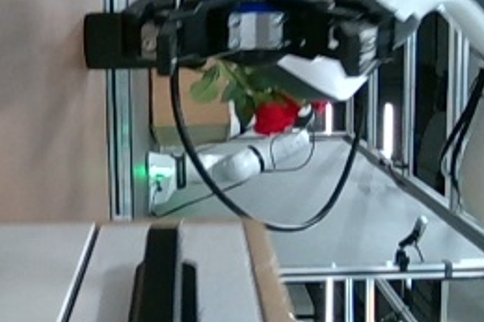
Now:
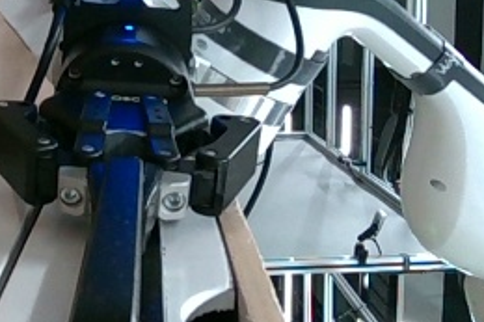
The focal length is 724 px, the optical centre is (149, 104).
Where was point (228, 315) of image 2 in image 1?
out of view
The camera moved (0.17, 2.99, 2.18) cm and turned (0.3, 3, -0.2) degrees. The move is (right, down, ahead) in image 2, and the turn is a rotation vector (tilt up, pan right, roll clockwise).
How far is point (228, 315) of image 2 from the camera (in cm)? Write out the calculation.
In image 1: out of view, so can't triangulate
Depth ≈ 24.3 cm
